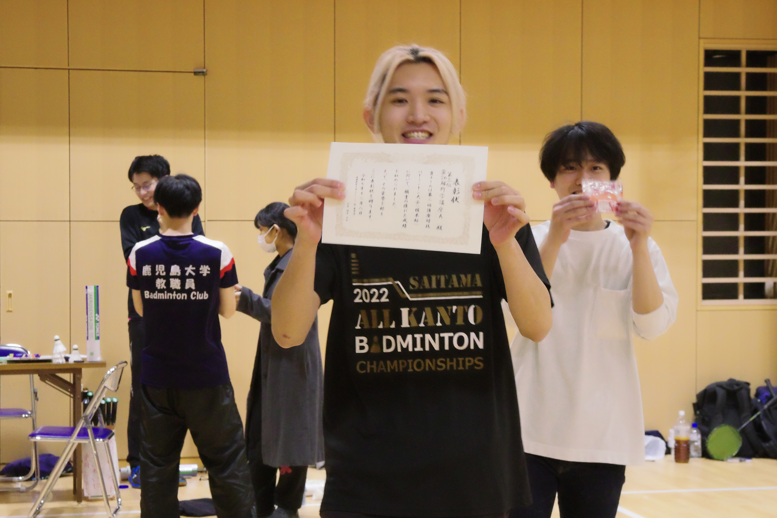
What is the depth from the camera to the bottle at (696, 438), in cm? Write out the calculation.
Edges: (695, 422), (695, 457)
Actual size across the line of sight ≈ 20.9 cm
Size in the image = 457 - 422 = 35 px
Focal length ≈ 1660 px
Depth = focal length × actual size / size in the image = 1660 × 20.9 / 35 = 991.3 cm
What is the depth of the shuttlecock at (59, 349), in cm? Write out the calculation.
Edges: (59, 335), (57, 364)
Actual size across the line of sight ≈ 14.3 cm
Size in the image = √((59 - 57)² + (364 - 335)²) = 29 px
Depth = focal length × actual size / size in the image = 1660 × 14.3 / 29 = 818.6 cm
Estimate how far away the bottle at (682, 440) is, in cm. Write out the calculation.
Edges: (681, 410), (681, 463)
Actual size across the line of sight ≈ 30.8 cm
Size in the image = 463 - 410 = 53 px
Depth = focal length × actual size / size in the image = 1660 × 30.8 / 53 = 964.7 cm
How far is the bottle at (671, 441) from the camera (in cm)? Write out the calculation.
Edges: (671, 428), (671, 454)
Actual size across the line of sight ≈ 15.5 cm
Size in the image = 454 - 428 = 26 px
Depth = focal length × actual size / size in the image = 1660 × 15.5 / 26 = 989.6 cm
